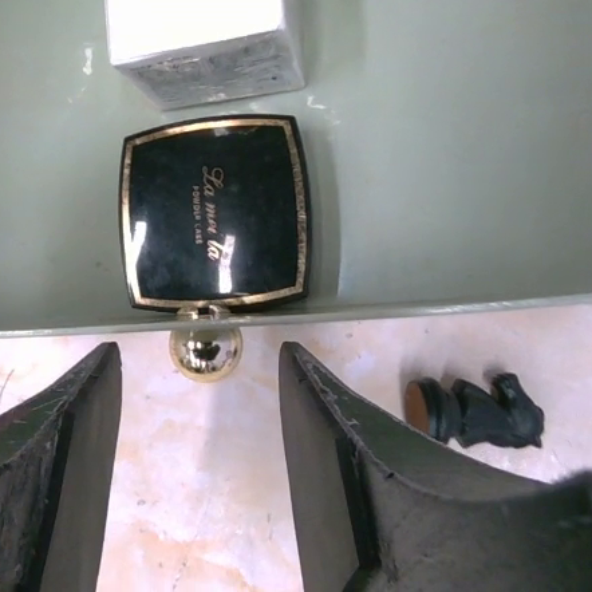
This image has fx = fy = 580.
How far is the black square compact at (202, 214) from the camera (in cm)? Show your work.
Real size ≈ 6.5 cm
Edges: (121, 220), (309, 208)
Size in the image = √((309 − 121)² + (220 − 208)²) = 188 px
Distance from the camera = focal length × real size / size in the image = 580 × 6.5 / 188 = 20.1 cm
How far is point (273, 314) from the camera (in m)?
0.19
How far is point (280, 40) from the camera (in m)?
0.17
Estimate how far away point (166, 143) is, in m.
0.20
